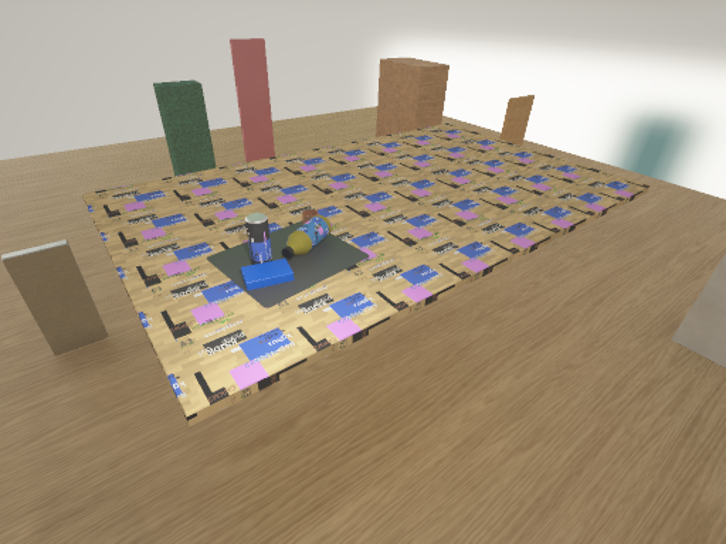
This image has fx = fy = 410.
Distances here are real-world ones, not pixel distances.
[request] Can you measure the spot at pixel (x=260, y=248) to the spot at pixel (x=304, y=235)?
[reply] 12.2 centimeters
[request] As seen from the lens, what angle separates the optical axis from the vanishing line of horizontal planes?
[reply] 34 deg
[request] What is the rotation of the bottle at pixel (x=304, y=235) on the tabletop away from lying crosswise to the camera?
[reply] 64 deg
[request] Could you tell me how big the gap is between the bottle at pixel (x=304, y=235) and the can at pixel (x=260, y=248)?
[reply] 2.6 centimeters
